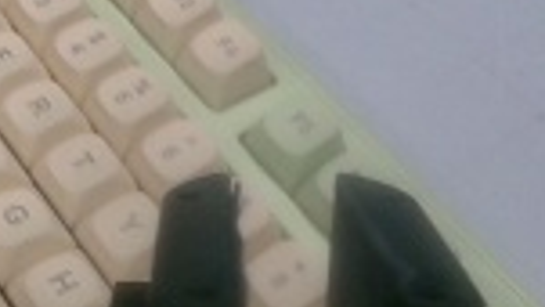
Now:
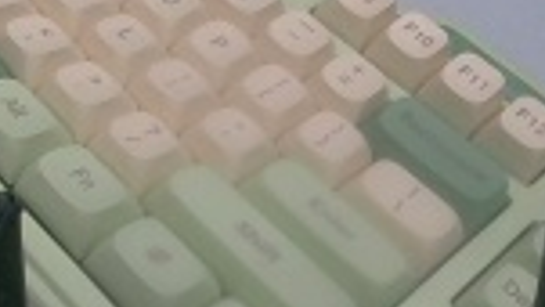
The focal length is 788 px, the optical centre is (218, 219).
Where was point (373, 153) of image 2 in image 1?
out of view
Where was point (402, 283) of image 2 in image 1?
out of view
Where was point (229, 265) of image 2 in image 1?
out of view
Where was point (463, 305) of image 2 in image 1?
out of view
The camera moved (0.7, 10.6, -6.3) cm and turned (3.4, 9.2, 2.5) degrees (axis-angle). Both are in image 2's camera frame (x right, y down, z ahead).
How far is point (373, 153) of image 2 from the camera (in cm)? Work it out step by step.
In image 1: out of view, so can't triangulate
Estimated depth ≈ 19.1 cm
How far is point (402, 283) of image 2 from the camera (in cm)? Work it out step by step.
In image 1: out of view, so can't triangulate
Estimated depth ≈ 16.4 cm
